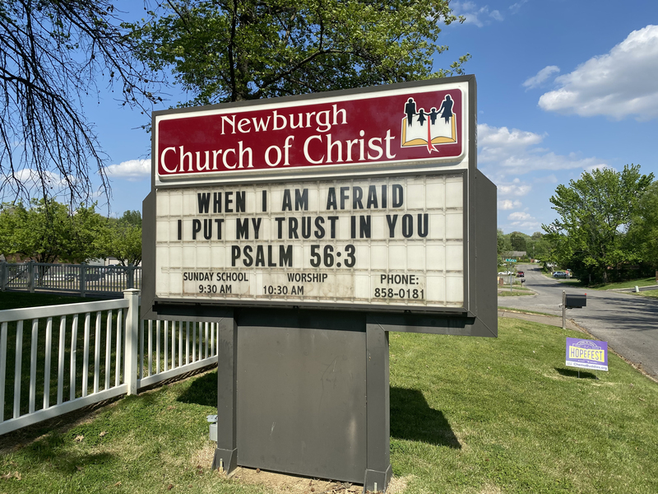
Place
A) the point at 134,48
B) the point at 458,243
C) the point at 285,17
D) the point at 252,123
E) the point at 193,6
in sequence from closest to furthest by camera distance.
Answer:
the point at 458,243 → the point at 252,123 → the point at 134,48 → the point at 193,6 → the point at 285,17

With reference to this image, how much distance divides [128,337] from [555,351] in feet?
33.1

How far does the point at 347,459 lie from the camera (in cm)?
390

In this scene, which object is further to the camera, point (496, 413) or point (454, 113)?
point (496, 413)

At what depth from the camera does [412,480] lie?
3932 millimetres

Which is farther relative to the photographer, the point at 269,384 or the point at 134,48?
the point at 134,48

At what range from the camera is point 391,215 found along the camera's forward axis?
12.3 feet

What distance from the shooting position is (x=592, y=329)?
51.2 ft

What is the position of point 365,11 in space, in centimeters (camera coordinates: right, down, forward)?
(103, -659, 1126)

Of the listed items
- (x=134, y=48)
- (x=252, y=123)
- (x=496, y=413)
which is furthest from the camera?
(x=134, y=48)

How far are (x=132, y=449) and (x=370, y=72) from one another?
12.5 m

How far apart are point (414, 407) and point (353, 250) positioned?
11.0 ft

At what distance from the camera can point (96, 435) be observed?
469 centimetres

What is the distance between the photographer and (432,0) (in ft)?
45.2

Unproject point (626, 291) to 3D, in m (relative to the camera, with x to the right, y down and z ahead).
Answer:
(29.20, 4.32, 39.38)

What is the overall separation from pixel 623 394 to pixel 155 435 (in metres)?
7.48

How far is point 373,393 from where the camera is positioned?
150 inches

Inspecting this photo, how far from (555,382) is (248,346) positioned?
6301 millimetres

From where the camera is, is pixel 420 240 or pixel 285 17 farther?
pixel 285 17

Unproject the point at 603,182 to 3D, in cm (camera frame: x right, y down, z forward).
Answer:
(3485, -820, 5094)

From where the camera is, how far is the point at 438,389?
271 inches

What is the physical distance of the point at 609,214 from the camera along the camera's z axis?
51312 mm

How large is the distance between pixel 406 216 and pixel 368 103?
1.15 m
